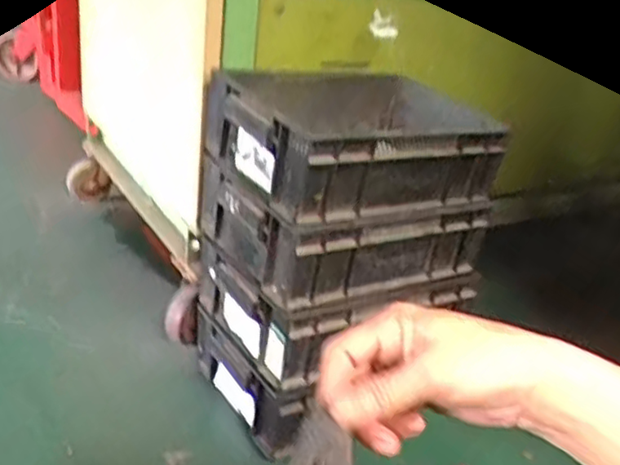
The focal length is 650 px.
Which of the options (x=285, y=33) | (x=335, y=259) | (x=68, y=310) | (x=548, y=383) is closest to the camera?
(x=548, y=383)

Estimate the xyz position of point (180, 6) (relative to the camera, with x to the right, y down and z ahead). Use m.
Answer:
(-0.187, -0.325, 0.938)

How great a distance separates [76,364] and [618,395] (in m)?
0.859

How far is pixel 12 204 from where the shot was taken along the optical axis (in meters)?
1.612

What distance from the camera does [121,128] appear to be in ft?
4.412

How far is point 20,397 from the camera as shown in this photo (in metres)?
0.936

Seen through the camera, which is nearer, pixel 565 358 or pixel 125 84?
pixel 565 358

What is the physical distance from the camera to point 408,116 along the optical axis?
39.94 inches

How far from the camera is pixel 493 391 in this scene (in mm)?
310

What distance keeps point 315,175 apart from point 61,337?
1.870 feet

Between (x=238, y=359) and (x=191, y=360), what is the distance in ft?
0.593

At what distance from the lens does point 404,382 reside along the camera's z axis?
12.47 inches

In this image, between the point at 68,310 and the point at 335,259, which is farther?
the point at 68,310

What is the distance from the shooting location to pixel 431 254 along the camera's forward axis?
0.893m

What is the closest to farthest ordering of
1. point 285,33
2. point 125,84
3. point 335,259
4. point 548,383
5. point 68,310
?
point 548,383 → point 335,259 → point 285,33 → point 68,310 → point 125,84

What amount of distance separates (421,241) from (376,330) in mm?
544

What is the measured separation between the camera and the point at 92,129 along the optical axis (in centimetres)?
157.8

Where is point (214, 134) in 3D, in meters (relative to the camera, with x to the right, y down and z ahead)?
(-0.130, -0.133, 0.882)

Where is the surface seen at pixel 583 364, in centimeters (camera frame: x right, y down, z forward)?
(13.8, 6.6, 32.8)

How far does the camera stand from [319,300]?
816 millimetres

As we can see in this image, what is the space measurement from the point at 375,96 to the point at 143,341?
1.798 feet

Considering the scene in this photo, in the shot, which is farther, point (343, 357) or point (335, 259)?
point (335, 259)

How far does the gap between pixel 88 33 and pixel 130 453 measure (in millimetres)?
930
